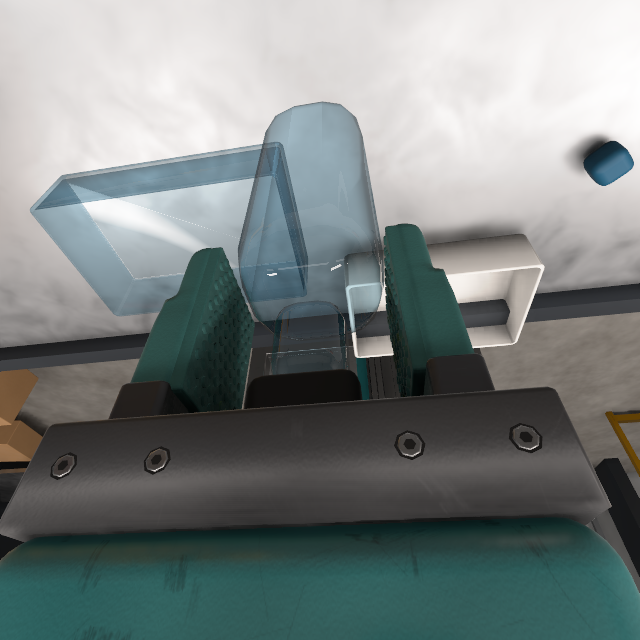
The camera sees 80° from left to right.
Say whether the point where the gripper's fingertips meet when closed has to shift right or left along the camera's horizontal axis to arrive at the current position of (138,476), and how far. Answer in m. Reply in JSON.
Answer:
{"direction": "left", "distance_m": 0.028}

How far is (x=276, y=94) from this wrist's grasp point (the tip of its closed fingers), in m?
0.253

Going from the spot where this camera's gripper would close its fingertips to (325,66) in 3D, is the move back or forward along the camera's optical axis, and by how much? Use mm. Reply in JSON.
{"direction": "forward", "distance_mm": 167}

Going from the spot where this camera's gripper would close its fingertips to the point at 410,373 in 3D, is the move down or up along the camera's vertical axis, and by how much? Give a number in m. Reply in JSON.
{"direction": "down", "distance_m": 0.025}

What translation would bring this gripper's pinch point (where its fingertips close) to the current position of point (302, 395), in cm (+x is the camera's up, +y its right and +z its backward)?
(-3.1, -0.1, 4.4)

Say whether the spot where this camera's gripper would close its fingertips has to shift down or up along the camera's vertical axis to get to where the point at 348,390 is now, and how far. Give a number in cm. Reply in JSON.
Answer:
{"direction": "down", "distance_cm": 2.9}

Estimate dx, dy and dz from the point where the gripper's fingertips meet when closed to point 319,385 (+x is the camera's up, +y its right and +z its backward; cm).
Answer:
(-2.9, 0.3, 4.3)

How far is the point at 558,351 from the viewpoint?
6.500 ft

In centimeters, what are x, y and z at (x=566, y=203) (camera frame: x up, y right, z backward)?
(11.8, 25.1, -38.6)

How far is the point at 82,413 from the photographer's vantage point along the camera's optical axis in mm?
2495

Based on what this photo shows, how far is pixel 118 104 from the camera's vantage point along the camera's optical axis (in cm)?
31.9

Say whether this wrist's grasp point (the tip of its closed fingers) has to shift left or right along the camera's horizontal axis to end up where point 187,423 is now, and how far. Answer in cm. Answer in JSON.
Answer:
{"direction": "left", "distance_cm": 2.2}

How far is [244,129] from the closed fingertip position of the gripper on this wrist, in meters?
0.262

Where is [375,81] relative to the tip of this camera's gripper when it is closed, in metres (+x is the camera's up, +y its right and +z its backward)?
(0.178, 0.047, -0.175)

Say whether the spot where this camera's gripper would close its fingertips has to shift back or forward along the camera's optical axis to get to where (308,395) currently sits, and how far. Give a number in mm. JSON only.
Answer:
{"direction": "back", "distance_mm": 44}

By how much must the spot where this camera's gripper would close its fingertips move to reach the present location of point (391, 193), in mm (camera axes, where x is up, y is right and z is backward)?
(113, 74, -248)

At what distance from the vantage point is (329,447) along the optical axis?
2.47 inches

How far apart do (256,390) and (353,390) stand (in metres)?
0.023
